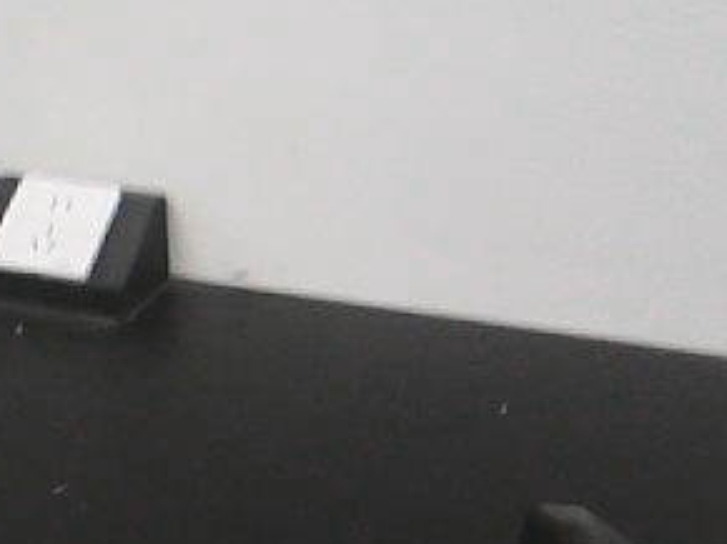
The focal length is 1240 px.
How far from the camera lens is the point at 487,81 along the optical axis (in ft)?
2.822

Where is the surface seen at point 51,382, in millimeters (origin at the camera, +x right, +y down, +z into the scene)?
(-207, 73, 805)

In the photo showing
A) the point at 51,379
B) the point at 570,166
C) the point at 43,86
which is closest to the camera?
the point at 51,379

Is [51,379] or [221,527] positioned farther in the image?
[51,379]

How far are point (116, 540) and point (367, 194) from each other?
0.356 meters

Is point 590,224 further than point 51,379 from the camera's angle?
Yes

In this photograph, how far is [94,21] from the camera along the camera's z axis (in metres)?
0.914

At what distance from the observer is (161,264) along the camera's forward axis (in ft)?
3.114

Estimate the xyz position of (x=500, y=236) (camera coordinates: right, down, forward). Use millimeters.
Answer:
(96, -25, 899)

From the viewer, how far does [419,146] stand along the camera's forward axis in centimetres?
89.0

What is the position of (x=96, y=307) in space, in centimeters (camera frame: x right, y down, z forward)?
(-19.6, 2.6, 89.7)

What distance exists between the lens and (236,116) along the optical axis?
916mm

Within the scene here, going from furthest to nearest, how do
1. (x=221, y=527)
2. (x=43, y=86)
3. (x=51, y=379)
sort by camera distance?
(x=43, y=86) > (x=51, y=379) > (x=221, y=527)

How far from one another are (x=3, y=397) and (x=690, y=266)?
1.536 ft

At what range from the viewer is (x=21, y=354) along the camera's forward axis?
840 millimetres

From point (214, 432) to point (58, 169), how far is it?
32.0cm

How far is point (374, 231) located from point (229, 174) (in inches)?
4.67

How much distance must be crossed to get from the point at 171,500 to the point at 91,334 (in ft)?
0.717

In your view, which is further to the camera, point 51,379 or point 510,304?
point 510,304

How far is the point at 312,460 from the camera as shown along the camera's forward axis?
73.6cm

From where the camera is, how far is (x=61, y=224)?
0.926 m

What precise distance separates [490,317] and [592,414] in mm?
143

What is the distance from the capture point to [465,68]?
86.0 cm
